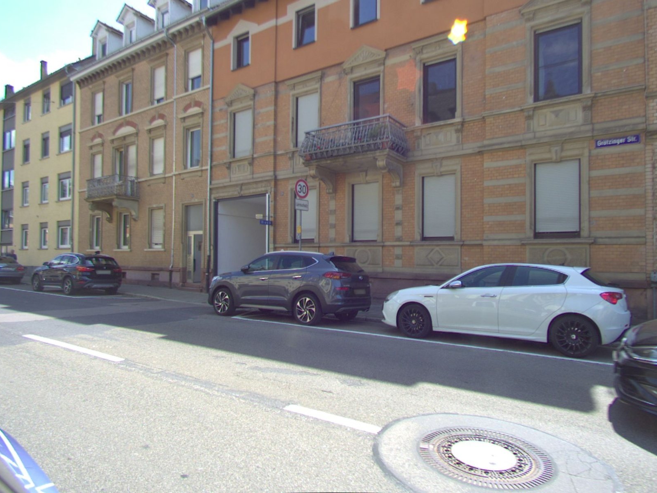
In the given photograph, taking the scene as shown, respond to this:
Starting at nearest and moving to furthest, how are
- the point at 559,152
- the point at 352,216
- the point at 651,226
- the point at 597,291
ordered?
the point at 597,291 → the point at 651,226 → the point at 559,152 → the point at 352,216

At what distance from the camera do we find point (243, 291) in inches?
396

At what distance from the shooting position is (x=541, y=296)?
6.44 metres

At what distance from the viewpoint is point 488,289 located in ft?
22.7

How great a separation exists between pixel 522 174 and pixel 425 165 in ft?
8.65

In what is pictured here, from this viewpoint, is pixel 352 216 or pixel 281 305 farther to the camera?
pixel 352 216

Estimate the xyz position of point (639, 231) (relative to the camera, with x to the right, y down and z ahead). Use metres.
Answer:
(6.72, -0.32, 8.72)

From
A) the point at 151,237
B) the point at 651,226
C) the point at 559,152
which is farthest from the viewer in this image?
the point at 151,237

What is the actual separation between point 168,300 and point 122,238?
8.16 metres

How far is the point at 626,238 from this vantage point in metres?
8.84

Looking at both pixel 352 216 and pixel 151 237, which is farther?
pixel 151 237

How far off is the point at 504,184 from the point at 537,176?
776mm

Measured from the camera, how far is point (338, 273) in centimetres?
884

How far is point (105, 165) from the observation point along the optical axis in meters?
21.7

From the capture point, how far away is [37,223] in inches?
1039

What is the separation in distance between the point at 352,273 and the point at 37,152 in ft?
88.2

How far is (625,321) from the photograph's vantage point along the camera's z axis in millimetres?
5981

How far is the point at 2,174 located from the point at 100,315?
28004 millimetres

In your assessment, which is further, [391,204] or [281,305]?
[391,204]

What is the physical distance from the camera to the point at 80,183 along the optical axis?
915 inches

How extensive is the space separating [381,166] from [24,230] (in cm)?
2705

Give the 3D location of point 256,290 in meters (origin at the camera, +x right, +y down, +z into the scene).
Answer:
(-1.71, 1.03, 9.86)

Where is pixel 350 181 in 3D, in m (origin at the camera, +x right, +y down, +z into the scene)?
(0.70, -2.03, 13.15)
